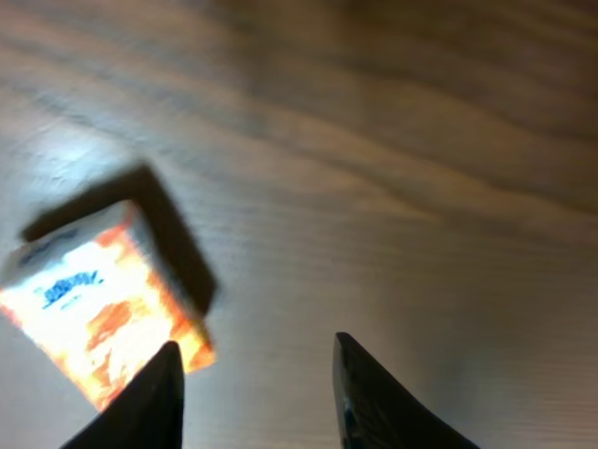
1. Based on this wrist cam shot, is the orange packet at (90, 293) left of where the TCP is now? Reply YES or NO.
YES
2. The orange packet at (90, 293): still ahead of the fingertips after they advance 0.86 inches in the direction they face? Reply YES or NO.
YES
